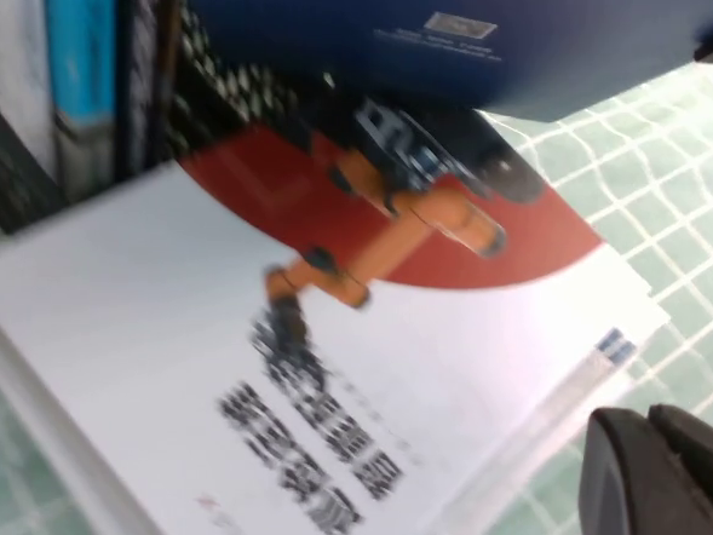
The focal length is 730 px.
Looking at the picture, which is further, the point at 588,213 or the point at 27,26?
the point at 588,213

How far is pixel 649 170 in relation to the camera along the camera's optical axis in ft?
2.063

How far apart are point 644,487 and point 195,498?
0.239 meters

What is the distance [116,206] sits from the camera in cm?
35.8

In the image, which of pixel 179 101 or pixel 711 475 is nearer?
pixel 711 475

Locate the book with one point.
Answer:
(458, 38)

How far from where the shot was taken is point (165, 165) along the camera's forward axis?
15.25 inches

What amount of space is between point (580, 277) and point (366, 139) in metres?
0.133

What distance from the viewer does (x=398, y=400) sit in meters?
0.334

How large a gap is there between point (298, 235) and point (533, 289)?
123mm

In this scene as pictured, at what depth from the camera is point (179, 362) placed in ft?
1.062

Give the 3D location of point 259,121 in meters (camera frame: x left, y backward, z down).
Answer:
(0.052, -0.399, -0.079)

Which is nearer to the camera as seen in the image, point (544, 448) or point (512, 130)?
point (544, 448)

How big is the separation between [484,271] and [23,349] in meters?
0.217

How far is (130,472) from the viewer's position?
29.6 cm

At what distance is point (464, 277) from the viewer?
0.372m

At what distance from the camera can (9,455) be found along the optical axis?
0.368 metres

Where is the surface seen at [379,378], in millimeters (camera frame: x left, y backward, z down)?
(-11, -337, 51)
